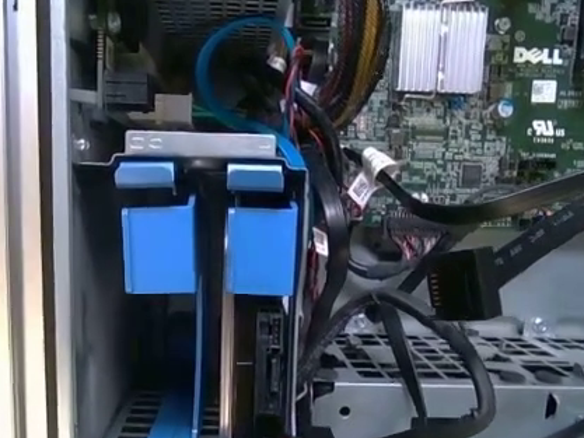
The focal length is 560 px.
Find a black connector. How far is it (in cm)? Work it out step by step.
Location: (462, 279)
Opposite edges: (458, 250), (468, 320)
Size in pixels = √((468 - 458)² + (320 - 250)²) = 71 px
Actual size ≈ 1.4 cm
Depth = focal length · actual size / size in pixels = 560 · 1.4 / 71 = 11.0 cm
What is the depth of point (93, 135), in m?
0.170
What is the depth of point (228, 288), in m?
0.167
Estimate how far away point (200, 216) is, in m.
0.174
